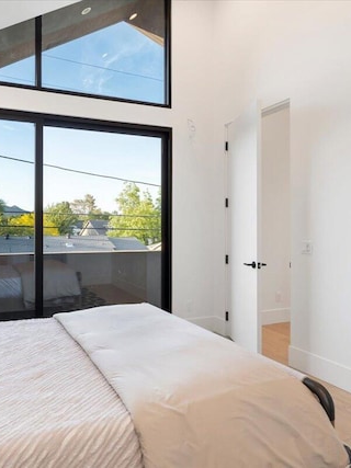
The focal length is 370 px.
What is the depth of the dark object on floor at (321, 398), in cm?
154.9
